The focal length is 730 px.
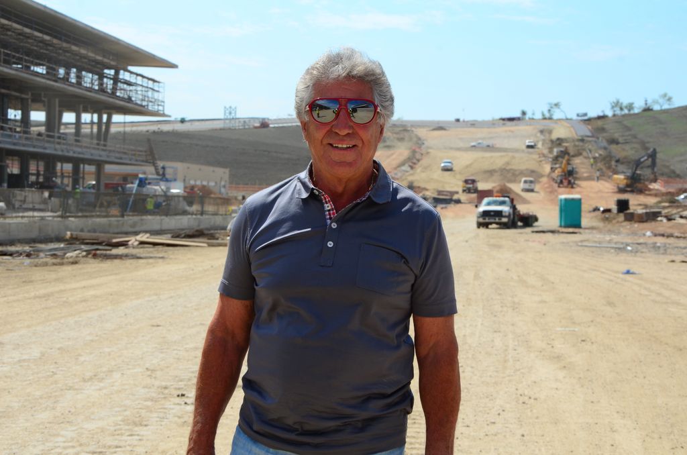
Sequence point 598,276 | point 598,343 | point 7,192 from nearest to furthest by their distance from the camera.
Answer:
point 598,343 < point 598,276 < point 7,192

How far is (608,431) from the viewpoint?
6.52 meters

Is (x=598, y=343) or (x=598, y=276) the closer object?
(x=598, y=343)

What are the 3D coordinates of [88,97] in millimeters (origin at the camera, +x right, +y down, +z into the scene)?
(-23944, -12177, 68062)

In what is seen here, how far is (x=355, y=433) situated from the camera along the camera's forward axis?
257 cm

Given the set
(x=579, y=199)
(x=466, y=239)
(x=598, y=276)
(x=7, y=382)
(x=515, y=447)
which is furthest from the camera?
(x=579, y=199)

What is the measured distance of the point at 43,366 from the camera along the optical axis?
27.6ft

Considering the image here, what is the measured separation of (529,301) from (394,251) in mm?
12175

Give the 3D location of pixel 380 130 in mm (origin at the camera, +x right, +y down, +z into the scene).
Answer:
(153, -406, 3037)

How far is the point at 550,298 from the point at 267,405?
12.8 metres

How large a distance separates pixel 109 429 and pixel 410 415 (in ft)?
9.04

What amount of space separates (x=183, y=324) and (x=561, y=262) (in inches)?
586

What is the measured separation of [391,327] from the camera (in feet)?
8.79

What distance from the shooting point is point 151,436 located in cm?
609

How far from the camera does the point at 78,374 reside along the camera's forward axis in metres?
8.05

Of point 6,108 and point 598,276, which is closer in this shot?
point 598,276

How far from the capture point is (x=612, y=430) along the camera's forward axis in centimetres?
654

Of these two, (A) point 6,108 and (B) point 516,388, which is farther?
(A) point 6,108

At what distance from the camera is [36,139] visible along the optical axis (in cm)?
5738

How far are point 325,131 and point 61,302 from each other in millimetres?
11910

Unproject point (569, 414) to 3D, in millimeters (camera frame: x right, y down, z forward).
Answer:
(2183, 1806, 7016)

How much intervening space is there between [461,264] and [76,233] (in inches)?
603

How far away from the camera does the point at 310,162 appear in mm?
3041
